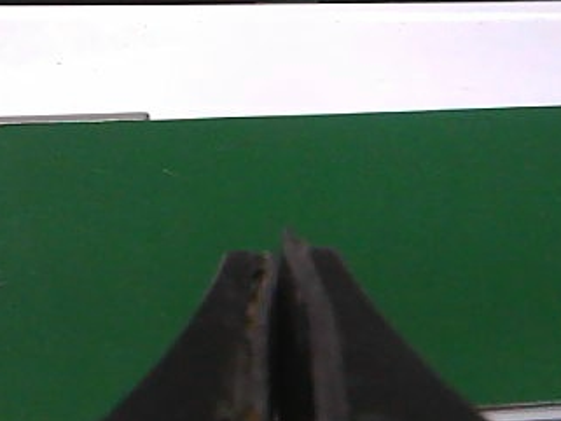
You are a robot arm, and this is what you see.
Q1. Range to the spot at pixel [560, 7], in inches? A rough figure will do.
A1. 23 inches

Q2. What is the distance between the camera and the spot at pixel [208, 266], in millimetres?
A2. 337 millimetres

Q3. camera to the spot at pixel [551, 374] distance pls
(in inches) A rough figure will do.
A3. 12 inches

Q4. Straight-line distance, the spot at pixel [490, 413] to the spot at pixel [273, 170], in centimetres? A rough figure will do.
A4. 13 centimetres

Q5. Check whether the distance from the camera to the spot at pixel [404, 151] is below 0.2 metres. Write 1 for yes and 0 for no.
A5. 0

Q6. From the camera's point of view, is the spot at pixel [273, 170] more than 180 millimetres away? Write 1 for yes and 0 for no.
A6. 1

